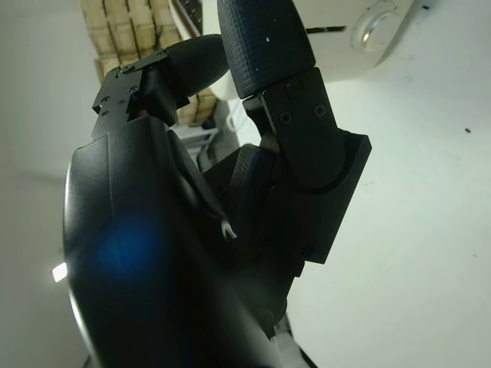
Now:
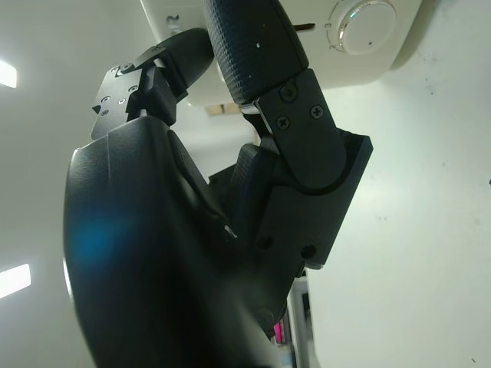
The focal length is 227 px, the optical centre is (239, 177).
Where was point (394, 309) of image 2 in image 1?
[396, 258]
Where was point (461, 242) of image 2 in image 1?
[446, 182]
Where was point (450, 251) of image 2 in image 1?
[438, 192]
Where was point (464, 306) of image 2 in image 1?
[459, 225]
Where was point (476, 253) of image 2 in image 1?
[460, 185]
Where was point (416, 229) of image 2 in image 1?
[406, 187]
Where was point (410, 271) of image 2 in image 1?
[406, 221]
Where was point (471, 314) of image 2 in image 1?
[466, 229]
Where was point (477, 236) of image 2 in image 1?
[458, 174]
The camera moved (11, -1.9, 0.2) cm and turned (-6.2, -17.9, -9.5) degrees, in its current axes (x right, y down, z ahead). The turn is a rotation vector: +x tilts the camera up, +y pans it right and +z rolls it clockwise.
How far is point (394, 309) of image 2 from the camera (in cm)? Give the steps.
In image 1: (396, 258)
Lens distortion: small
With the camera's turn undone = (396, 258) rotated by (6.2, 17.9, 9.5) degrees = (502, 290)
Shift in x = 502 - 394 = 108 px
Pixels from centre = 502 - 239 = 263 px
Depth = (focal length · move right - pixels from centre · move ahead) / shift = (227 · 11 - 263 · 0.2) / 108 = (2497 - 52.6) / 108 = 2444.4 / 108 = 22.6 cm
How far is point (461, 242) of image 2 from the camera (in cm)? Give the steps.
In image 1: (446, 182)
Lens distortion: small
With the camera's turn undone = (446, 182) rotated by (6.2, 17.9, 9.5) degrees = (629, 212)
Shift in x = 629 - 461 = 168 px
Pixels from centre = 629 - 239 = 390 px
Depth = (focal length · move right - pixels from centre · move ahead) / shift = (227 · 11 - 390 · 0.2) / 168 = (2497 - 78) / 168 = 2419 / 168 = 14.4 cm
